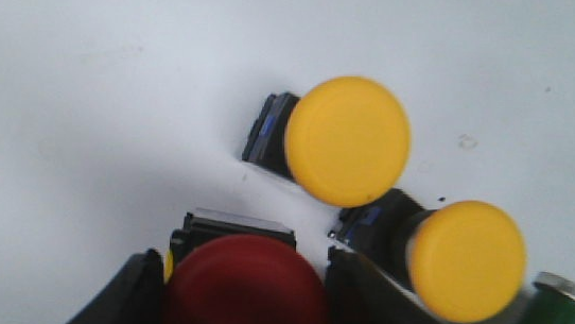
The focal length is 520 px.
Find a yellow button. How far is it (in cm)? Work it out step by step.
Pixel: (346, 135)
Edge pixels: (303, 186), (393, 96)
Span in the image = sqrt((393 - 303)^2 + (186 - 96)^2) = 127 px
Real span: about 3.8 cm
Distance = focal length * real span / span in the image = 520 * 3.8 / 127 = 15.6 cm
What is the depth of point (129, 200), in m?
0.216
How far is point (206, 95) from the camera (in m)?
0.220
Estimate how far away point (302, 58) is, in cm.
22.7
